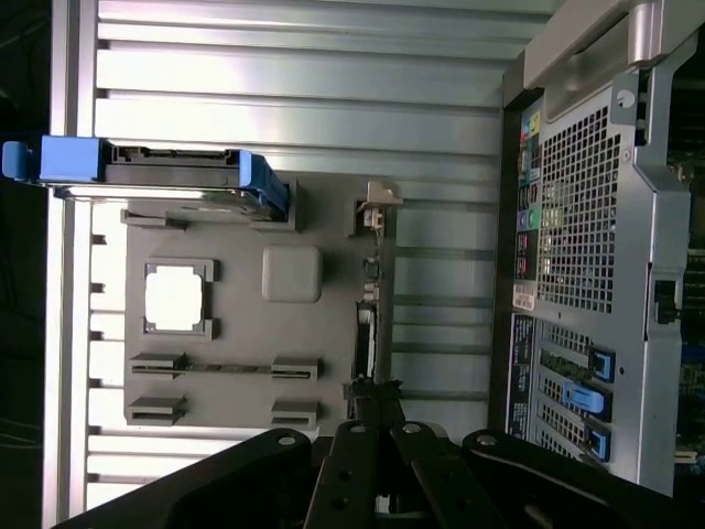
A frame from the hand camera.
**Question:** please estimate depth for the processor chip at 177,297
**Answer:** 13.2 inches

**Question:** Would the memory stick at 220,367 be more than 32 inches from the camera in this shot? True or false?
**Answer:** false

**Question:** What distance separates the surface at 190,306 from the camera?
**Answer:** 13.2 inches

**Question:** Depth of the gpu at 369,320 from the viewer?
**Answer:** 11.0 inches

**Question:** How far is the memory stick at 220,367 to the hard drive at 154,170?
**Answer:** 7.4 inches

